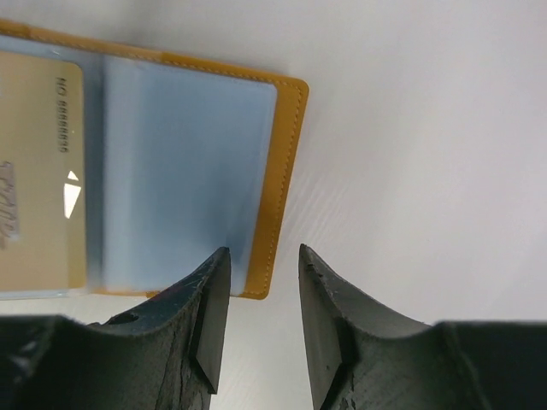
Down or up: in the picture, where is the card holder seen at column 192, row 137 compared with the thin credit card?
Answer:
up
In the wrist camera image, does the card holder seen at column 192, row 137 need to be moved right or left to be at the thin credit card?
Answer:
left
